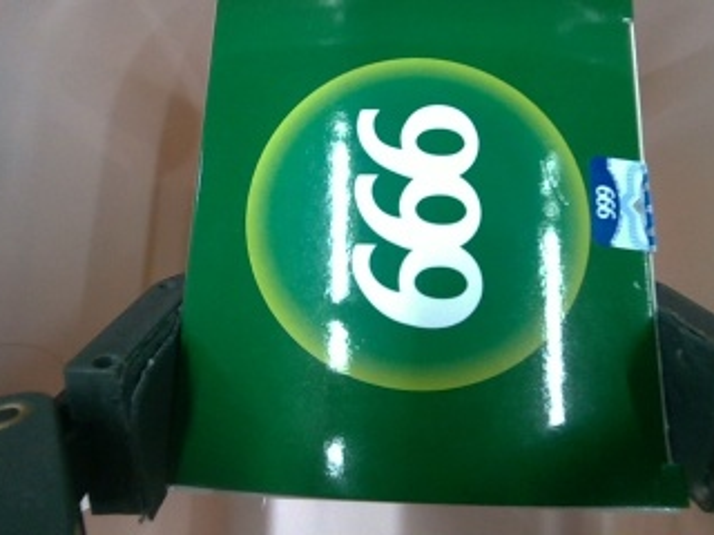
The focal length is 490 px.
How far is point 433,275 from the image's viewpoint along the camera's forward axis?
3.13 inches

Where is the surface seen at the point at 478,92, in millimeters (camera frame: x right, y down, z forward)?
(21, -31, 84)

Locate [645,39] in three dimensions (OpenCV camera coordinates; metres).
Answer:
(0.121, -0.096, 0.203)

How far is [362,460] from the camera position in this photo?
0.07 m

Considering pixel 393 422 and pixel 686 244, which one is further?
pixel 686 244

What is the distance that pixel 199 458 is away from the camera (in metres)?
0.08

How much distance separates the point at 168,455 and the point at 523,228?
0.07m

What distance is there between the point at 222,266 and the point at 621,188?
0.07 meters

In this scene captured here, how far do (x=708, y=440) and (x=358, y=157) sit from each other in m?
0.07

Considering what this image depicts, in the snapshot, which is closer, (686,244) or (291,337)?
(291,337)

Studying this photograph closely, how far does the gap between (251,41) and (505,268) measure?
0.06 meters

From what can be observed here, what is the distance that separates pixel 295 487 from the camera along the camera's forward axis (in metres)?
0.07

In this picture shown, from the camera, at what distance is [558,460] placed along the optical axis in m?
0.07

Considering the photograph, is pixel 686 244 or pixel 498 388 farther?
pixel 686 244

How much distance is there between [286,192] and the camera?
0.08 metres

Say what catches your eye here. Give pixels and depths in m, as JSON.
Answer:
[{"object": "green box", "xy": [413, 277], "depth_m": 0.079}]

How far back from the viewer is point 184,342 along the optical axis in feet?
0.26

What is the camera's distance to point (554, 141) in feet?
0.27
